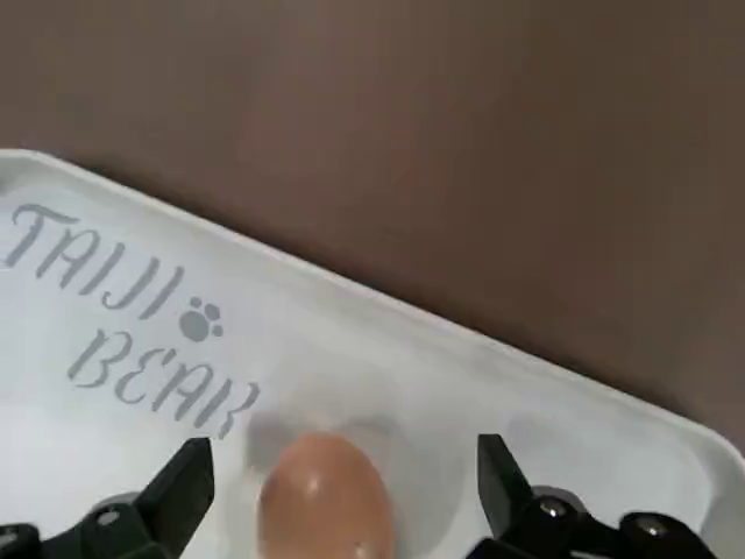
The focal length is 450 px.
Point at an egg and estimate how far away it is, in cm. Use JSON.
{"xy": [324, 506], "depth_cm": 13.5}
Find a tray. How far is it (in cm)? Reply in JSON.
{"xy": [158, 328], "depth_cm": 16.2}
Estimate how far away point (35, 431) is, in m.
0.160
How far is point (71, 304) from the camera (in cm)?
16.1
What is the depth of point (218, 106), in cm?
16.7
